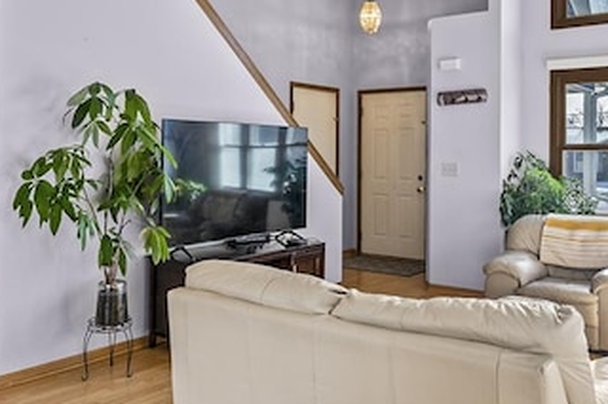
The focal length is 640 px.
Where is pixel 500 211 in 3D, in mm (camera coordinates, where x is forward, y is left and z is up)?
(5667, -1777, -79)

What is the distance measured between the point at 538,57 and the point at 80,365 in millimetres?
4714

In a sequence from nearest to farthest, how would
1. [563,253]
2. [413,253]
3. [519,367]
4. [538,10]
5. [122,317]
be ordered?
[519,367], [122,317], [563,253], [538,10], [413,253]

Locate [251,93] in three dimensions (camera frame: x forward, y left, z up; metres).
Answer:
(4.95, 0.40, 0.85)

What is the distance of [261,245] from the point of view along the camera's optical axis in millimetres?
4826

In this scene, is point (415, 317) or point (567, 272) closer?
point (415, 317)

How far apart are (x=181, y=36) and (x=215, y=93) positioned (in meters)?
0.49

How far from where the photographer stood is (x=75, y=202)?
153 inches

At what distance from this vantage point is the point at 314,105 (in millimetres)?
7365

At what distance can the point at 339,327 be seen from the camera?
188 centimetres

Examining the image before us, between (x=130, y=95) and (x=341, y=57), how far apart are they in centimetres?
433

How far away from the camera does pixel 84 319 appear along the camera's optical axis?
13.1ft

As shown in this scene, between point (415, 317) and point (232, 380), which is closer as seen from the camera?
point (415, 317)

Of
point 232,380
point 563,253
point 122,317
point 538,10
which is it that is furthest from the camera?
point 538,10

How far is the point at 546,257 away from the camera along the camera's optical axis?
465 cm

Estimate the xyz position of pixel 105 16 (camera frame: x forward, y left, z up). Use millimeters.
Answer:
(3940, 1221, 1157)

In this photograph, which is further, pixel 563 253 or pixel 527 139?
pixel 527 139

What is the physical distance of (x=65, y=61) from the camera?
12.4 ft

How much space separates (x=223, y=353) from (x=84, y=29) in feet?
8.21

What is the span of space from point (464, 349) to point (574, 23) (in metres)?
5.02

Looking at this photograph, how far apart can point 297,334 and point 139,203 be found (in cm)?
217

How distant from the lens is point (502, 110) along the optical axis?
5.63m

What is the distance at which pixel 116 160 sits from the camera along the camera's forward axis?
4.05m
